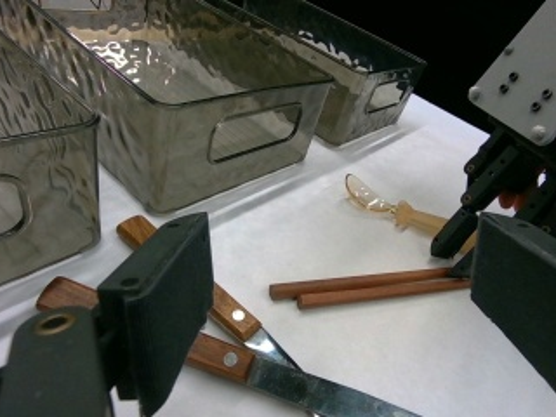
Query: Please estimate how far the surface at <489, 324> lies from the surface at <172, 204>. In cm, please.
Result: Approx. 21.7 cm.
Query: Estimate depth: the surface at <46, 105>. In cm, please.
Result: Approx. 20.0 cm.
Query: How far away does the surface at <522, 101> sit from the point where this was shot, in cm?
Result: Approx. 18.5 cm.
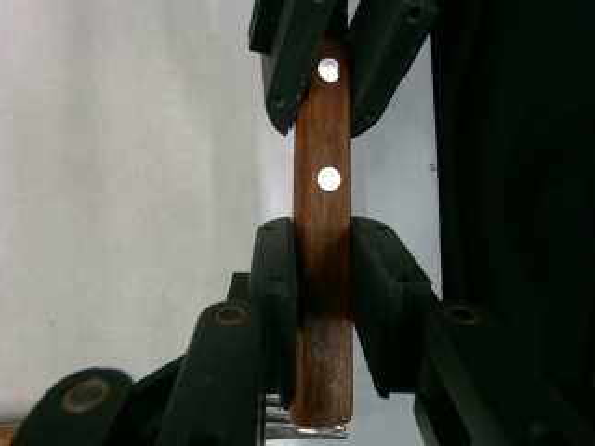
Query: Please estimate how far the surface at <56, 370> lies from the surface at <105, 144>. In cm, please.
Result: Approx. 8.3 cm.
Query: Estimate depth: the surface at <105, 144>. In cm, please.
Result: Approx. 14.2 cm.
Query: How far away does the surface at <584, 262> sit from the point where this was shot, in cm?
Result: Approx. 18.5 cm.
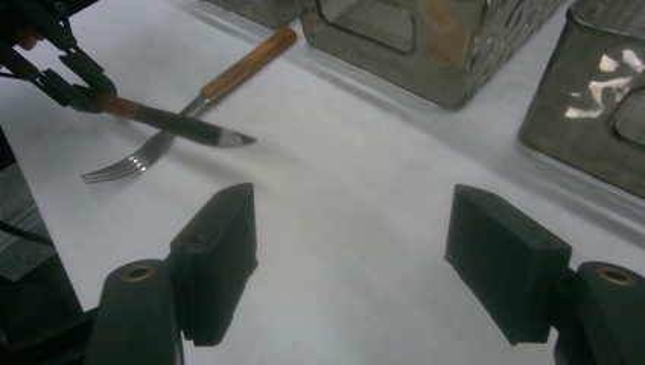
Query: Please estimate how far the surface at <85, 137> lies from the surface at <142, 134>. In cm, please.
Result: Approx. 5.8 cm.
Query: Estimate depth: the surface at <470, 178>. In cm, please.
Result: Approx. 18.8 cm.
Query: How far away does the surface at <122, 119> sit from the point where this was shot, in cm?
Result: Approx. 28.2 cm.
